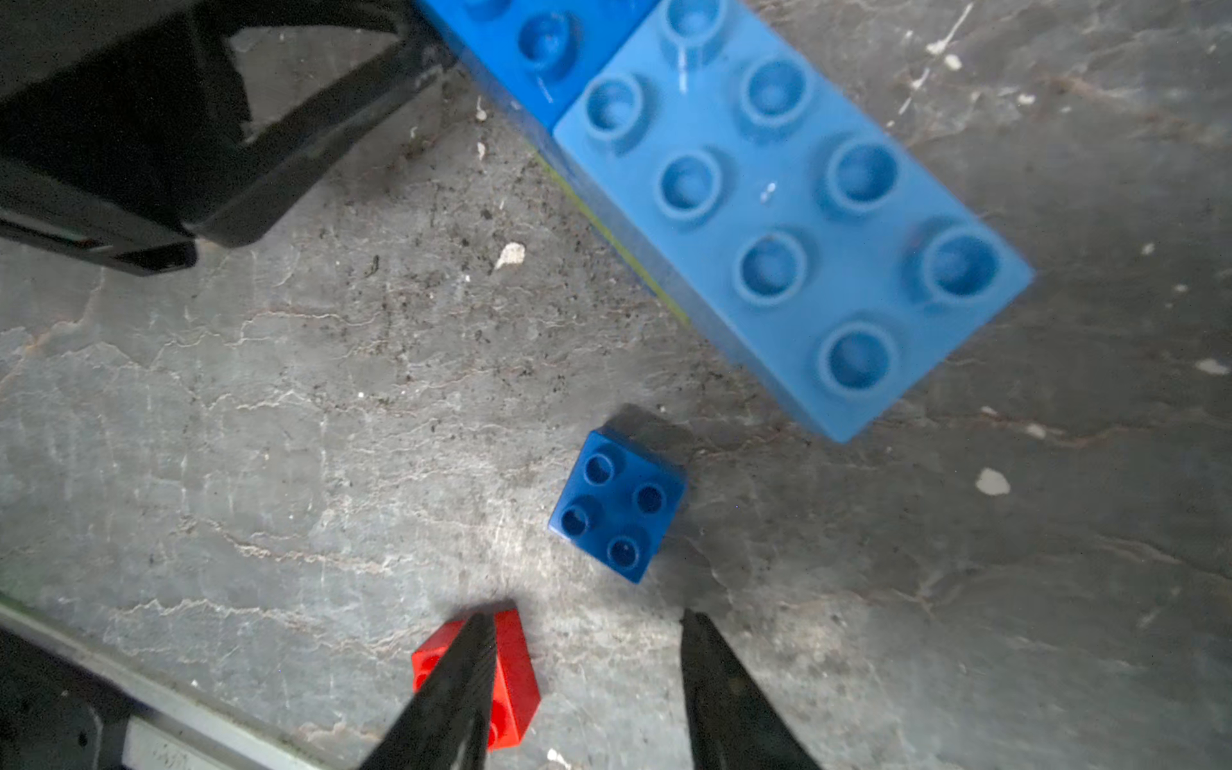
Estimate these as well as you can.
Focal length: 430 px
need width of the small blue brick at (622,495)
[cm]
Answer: 3.2
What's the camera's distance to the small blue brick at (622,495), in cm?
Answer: 12.7
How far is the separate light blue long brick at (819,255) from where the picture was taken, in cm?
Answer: 6.0
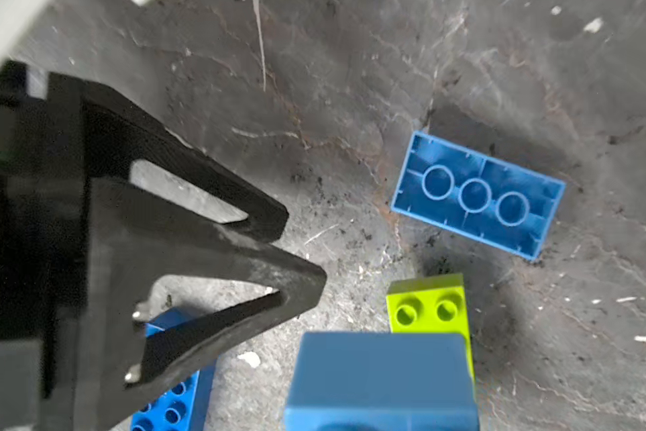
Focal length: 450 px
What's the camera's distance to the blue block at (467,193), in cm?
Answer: 19.1
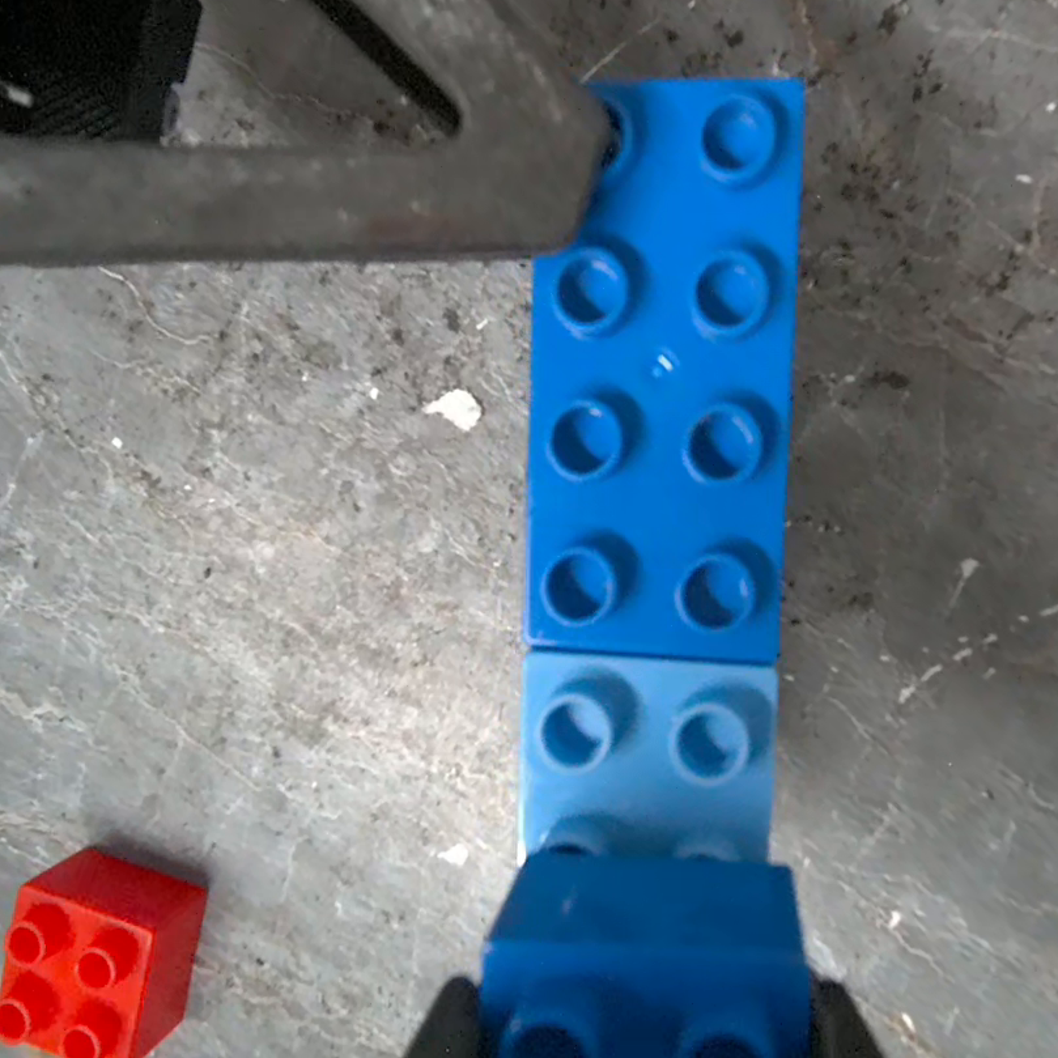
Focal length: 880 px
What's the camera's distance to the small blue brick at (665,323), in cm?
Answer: 10.5
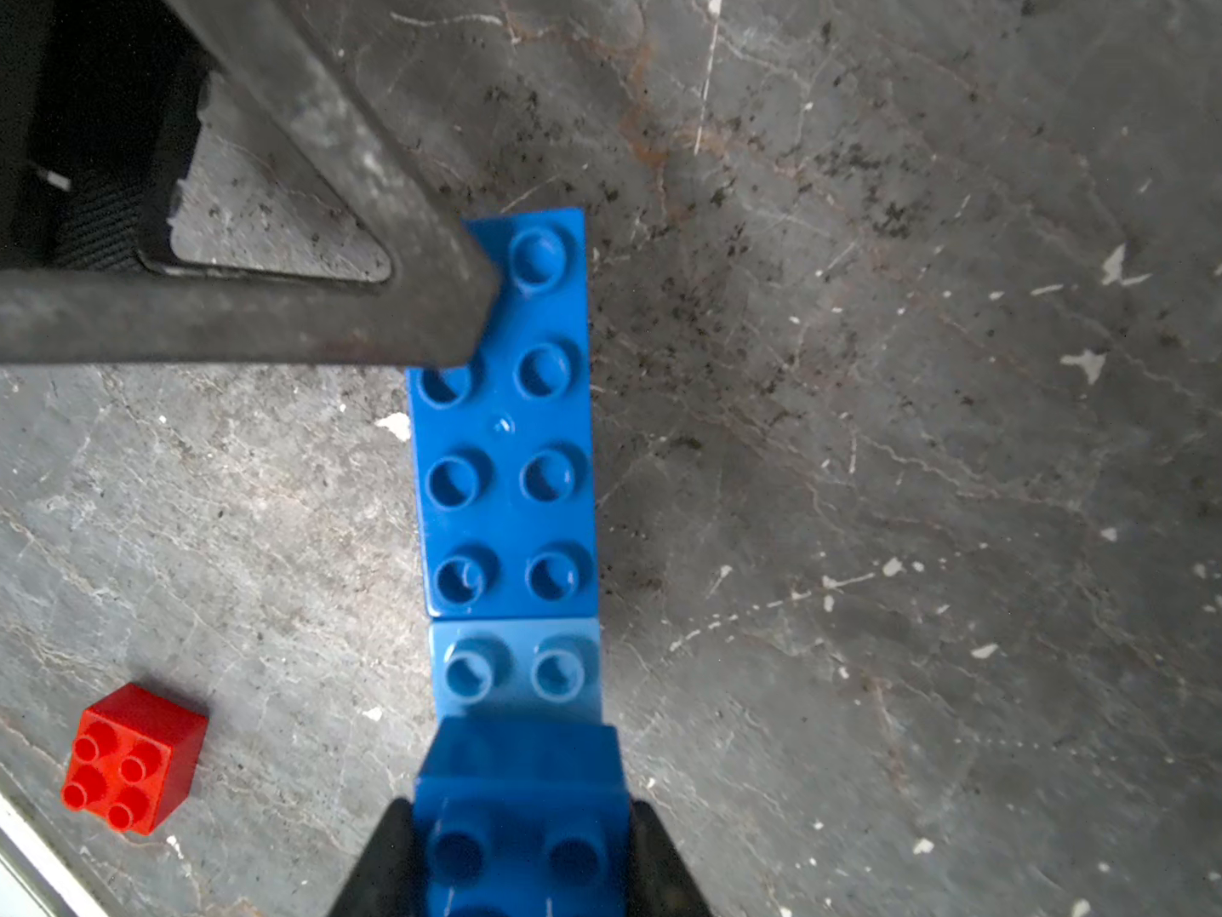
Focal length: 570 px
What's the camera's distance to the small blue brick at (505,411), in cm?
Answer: 9.5
